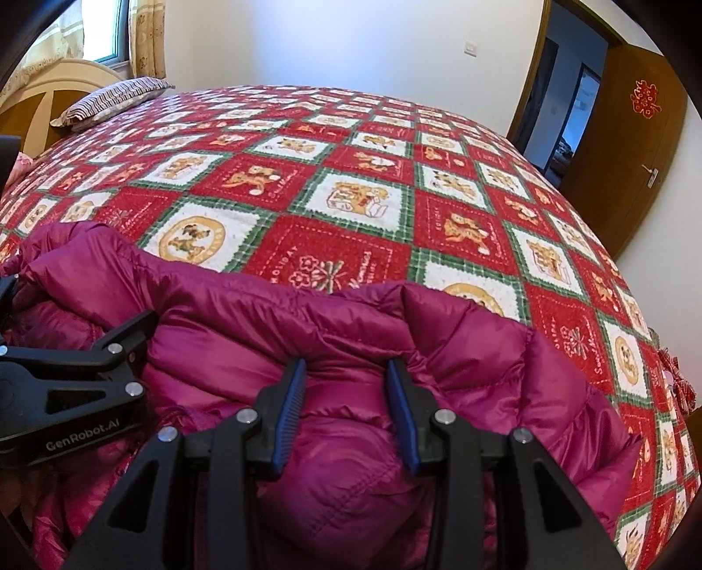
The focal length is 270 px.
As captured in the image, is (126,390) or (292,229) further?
(292,229)

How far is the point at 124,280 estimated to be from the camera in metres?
0.115

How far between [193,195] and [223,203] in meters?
0.036

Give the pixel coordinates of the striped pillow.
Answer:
[114,101]

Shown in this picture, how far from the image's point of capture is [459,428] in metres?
0.068

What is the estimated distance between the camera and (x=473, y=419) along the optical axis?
0.307 feet

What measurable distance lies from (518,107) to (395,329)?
7.078ft

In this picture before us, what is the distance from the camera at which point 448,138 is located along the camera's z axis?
1.377ft

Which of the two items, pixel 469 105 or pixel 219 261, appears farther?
pixel 469 105

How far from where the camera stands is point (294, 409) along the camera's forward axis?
0.089 m

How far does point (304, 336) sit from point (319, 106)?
588 millimetres

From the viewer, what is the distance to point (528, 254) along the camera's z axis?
0.204 meters

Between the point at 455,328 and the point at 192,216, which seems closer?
the point at 455,328

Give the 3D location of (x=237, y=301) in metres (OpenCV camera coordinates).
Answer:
(-0.047, 0.001, 0.115)

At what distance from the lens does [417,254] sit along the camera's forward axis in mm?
179

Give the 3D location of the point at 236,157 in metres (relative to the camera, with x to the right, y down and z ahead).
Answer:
(-0.114, -0.153, 0.245)

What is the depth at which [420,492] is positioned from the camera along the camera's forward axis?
0.072 meters

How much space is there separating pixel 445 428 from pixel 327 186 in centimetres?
21.1
